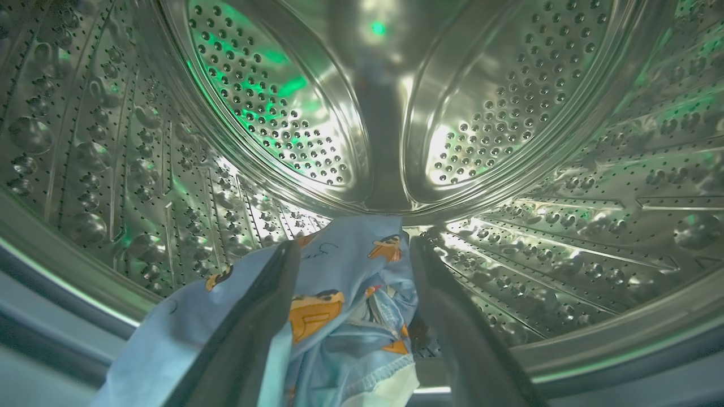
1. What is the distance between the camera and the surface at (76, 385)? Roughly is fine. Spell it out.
one hundred twenty-two millimetres
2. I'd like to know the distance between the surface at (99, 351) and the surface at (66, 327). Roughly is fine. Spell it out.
twenty millimetres
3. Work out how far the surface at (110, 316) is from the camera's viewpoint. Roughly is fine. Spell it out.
one hundred forty-three millimetres
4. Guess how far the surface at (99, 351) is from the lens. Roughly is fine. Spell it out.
one hundred thirty-four millimetres
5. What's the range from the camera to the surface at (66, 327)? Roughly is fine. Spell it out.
one hundred thirty-one millimetres
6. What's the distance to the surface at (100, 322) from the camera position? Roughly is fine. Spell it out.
one hundred forty-one millimetres
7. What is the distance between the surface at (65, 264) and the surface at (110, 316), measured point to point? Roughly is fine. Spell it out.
thirty-eight millimetres
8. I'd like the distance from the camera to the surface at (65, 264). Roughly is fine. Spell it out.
one hundred forty-three millimetres
